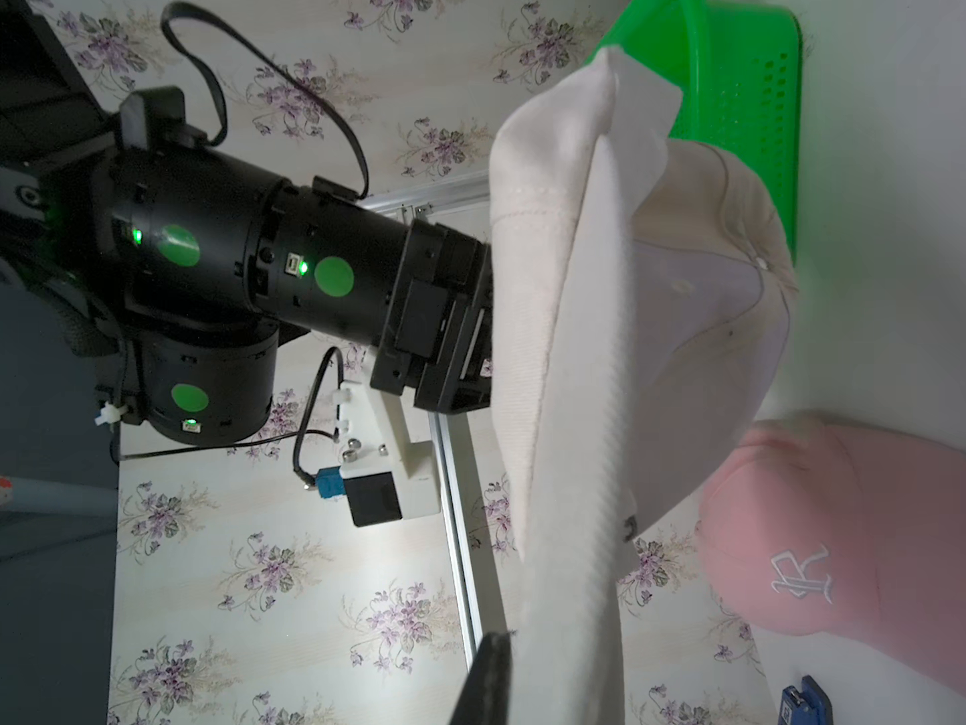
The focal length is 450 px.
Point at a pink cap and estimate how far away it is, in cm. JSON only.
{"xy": [859, 531], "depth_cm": 30.5}
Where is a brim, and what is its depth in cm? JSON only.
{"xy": [940, 509], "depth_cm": 26.3}
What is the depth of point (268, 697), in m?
0.664
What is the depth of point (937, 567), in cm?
25.9
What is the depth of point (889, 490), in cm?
29.8
